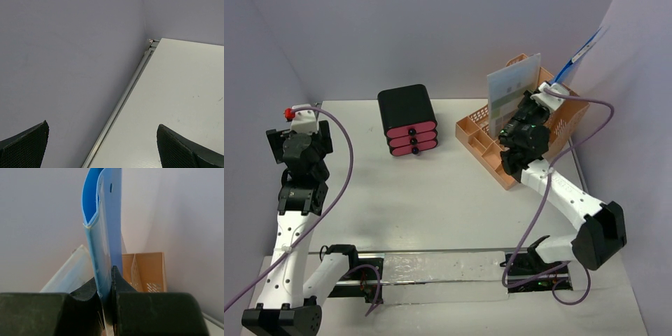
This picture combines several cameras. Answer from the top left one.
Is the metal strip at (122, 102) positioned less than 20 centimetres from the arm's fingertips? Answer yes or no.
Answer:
No.
